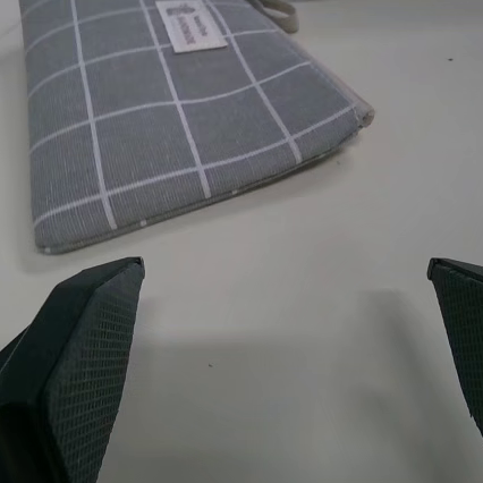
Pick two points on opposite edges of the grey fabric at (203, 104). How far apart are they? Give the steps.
Physical size: about 13.2 cm
Edges: (29, 115), (352, 95)
Size in the image = sqrt((352 - 29)^2 + (115 - 95)^2) = 324 px
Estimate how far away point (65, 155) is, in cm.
16.3
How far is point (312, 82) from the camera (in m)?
0.178
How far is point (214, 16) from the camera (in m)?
0.218
